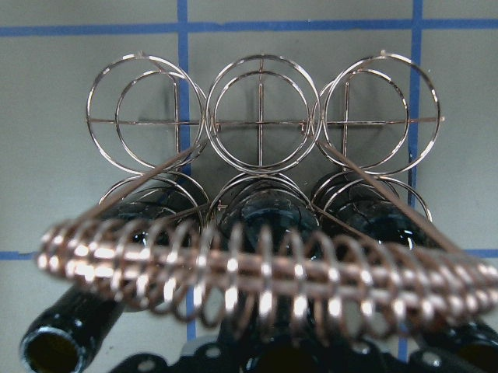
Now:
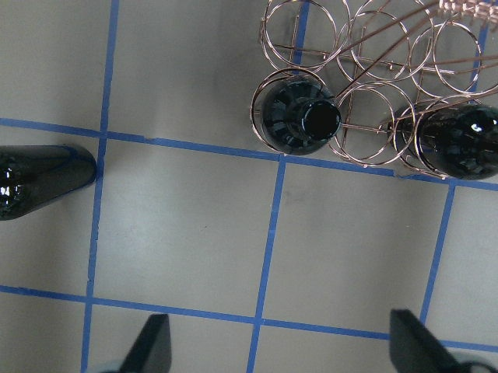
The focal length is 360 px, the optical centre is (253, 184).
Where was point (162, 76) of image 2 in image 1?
[25, 178]
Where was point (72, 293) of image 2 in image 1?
out of view
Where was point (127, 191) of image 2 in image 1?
[8, 317]
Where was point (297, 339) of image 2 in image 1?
out of view
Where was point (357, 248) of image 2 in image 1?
hidden
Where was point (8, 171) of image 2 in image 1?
out of view
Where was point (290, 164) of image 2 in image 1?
hidden
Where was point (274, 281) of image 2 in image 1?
out of view
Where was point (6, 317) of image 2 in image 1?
out of view
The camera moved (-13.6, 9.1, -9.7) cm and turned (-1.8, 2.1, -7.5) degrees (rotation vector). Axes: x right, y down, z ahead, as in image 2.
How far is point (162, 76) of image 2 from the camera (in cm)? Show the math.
Same point in image 1: (25, 178)
Lens distortion: small
Corrected for the turn = (25, 178) rotated by (1.8, -2.1, 7.5) degrees = (9, 135)
Shift in x = 9 - 162 = -153 px
Pixels from centre = 9 - 253 = -244 px
Depth = (focal length * move right - pixels from centre * move ahead) / shift = (360 * (-13.6) - (-244) * (-9.7)) / (-153) = (-4896 - 2366.8) / (-153) = -7262.8 / (-153) = 47.5 cm
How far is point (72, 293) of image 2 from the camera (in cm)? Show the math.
Same point in image 1: out of view, so can't triangulate
Depth ≈ 51.4 cm
